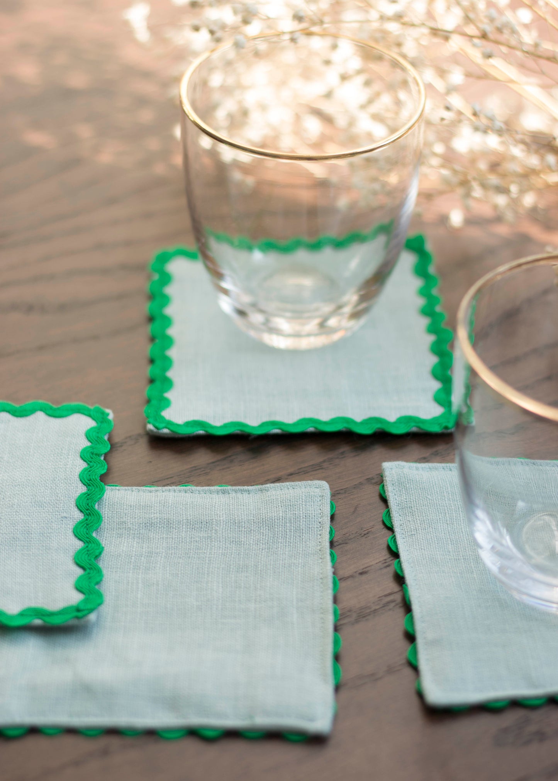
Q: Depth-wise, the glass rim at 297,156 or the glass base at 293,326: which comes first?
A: the glass rim
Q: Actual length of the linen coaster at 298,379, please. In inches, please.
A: 4.2 inches
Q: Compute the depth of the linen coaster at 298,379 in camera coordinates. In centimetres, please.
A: 38.8 centimetres
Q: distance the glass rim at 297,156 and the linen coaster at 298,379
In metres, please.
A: 0.084 metres
